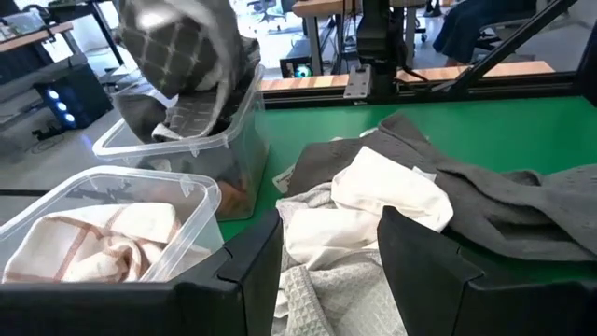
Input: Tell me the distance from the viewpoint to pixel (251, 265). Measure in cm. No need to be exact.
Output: 6
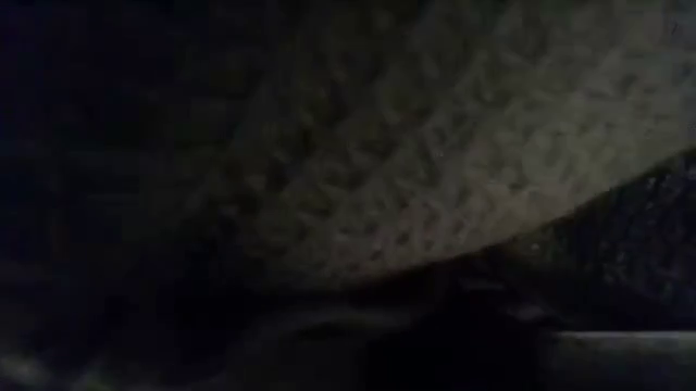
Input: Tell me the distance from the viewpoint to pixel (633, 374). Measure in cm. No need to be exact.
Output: 4
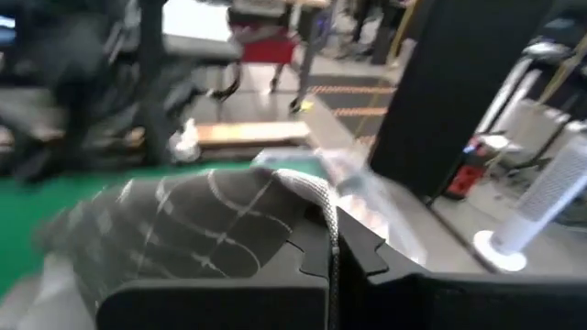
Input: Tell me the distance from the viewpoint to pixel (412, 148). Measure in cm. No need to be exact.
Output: 203
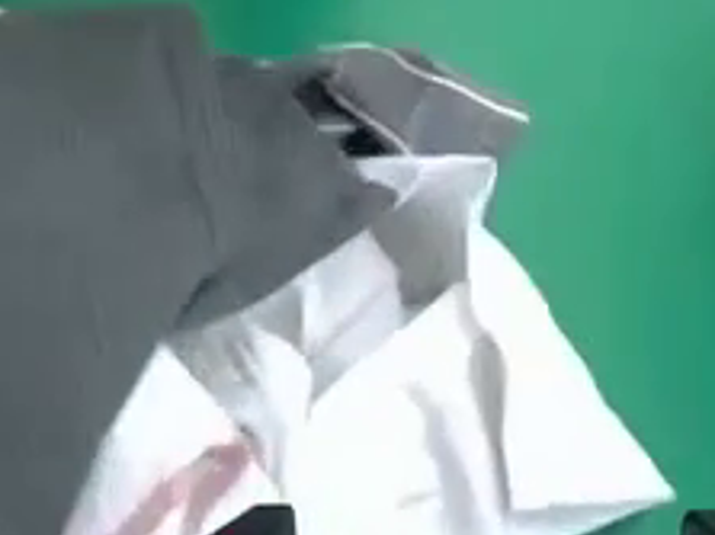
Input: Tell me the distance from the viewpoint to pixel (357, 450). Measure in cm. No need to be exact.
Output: 33
